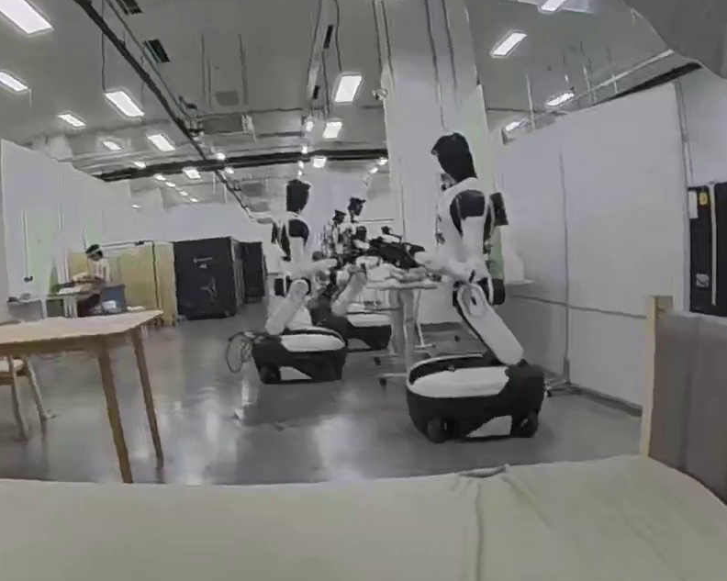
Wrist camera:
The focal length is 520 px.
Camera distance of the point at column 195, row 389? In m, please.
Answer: about 3.890 meters
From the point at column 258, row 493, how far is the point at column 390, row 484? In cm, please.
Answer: about 28.6 centimeters
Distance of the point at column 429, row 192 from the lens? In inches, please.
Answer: about 233.8 inches
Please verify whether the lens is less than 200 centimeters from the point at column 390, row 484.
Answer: yep
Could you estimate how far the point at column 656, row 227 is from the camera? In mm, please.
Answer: about 2504 millimeters
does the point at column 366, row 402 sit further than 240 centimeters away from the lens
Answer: yep
